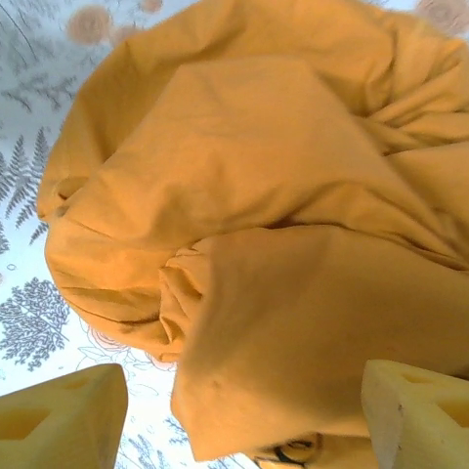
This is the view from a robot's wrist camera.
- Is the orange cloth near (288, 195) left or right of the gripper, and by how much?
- Right by 2.3 cm
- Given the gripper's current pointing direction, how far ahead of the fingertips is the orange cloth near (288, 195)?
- 10.8 cm
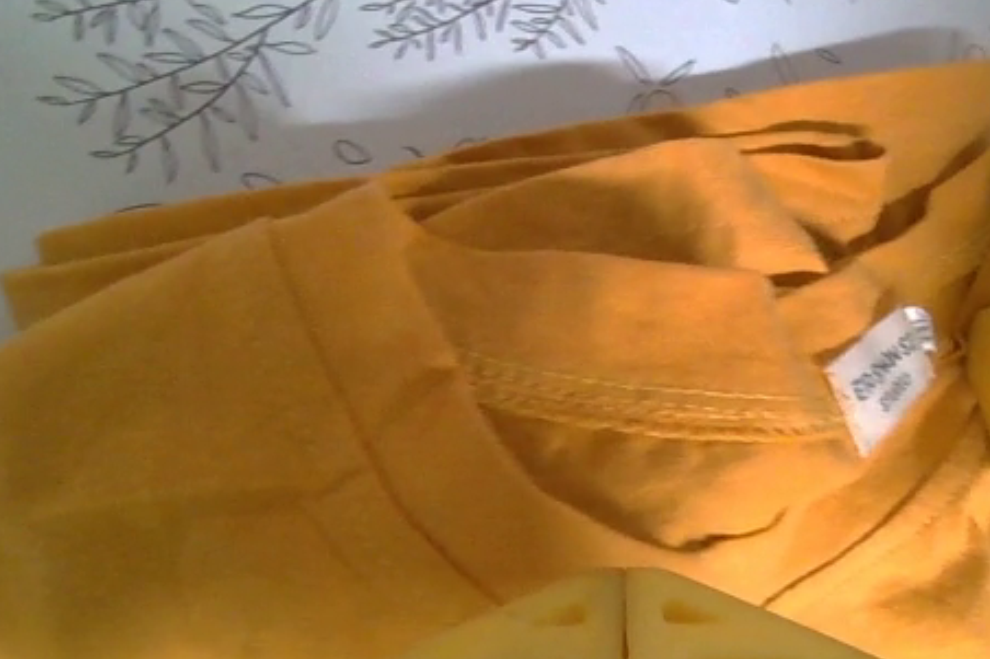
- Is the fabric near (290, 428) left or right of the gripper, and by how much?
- Left by 4.3 cm
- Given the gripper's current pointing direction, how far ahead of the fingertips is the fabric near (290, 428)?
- 2.3 cm
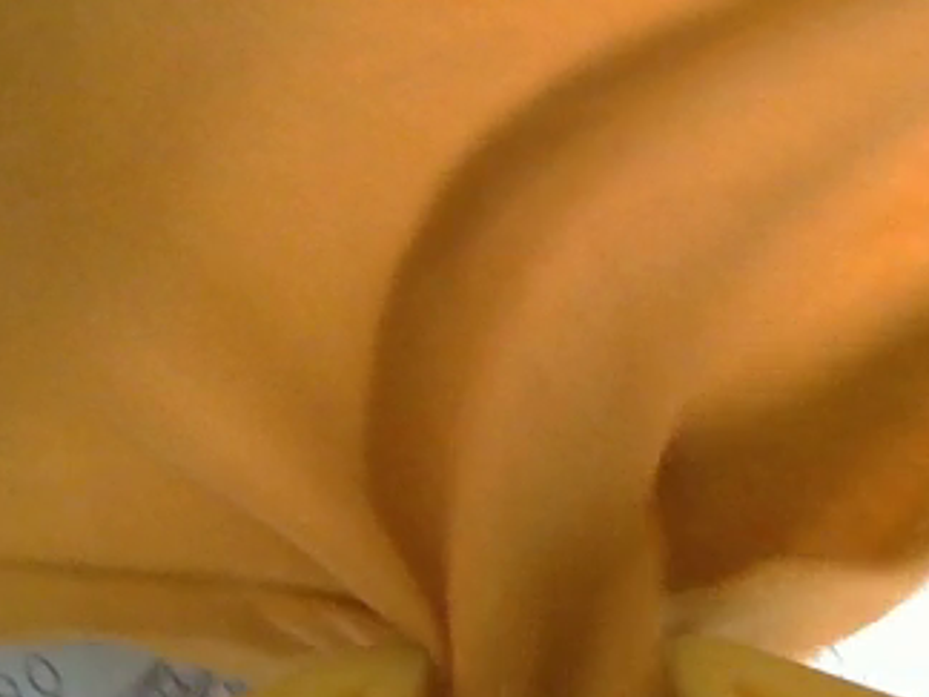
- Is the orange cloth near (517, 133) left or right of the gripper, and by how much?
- Left by 0.3 cm
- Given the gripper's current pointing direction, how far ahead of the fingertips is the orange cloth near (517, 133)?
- 4.1 cm
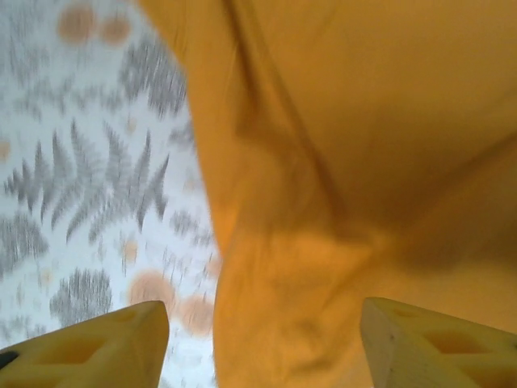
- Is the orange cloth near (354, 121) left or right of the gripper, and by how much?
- Right by 6.5 cm
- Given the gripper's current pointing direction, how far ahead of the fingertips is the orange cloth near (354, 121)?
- 15.0 cm
